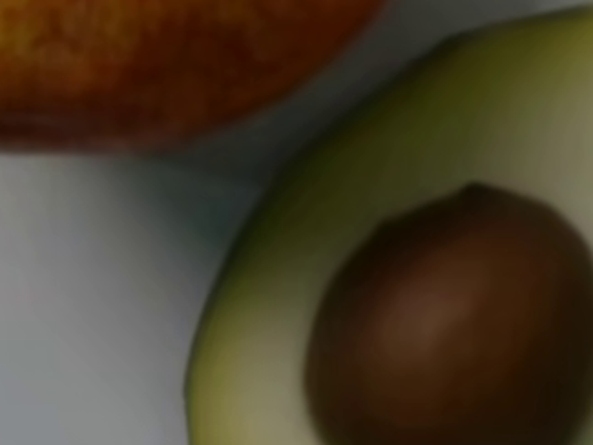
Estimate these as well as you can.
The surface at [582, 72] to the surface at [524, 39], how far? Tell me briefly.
0.4 inches
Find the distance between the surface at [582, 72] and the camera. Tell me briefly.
I'd say 5.6 inches.
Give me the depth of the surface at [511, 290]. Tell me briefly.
Maybe 5.2 inches.
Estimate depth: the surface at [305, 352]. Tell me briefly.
5.7 inches from the camera.
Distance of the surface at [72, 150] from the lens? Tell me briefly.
I'd say 4.4 inches.
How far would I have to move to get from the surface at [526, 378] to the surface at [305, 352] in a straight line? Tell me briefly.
About 1.2 inches apart.
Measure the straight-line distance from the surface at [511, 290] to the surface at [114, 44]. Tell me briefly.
It comes to 2.3 inches.
